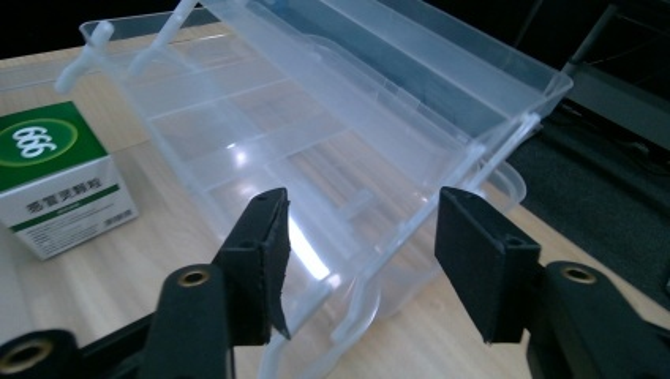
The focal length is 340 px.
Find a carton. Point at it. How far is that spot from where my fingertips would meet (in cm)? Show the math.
Where the fingertips would meet: at (361, 209), depth ≈ 11.2 cm
Carton: at (54, 172), depth ≈ 23.7 cm
Forward = object depth - fingertip depth = 23.7 - 11.2 = 12.5 cm
Right of the fingertips ≈ -20.4 cm
Down from the fingertips ≈ -1.8 cm
Total distance = √(forward² + right² + down²) = √(12.5² + (-20.4)² + (-1.8)²) = 24.0 cm
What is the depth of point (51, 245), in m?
0.268
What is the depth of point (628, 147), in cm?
169.9
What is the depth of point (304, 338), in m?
0.264
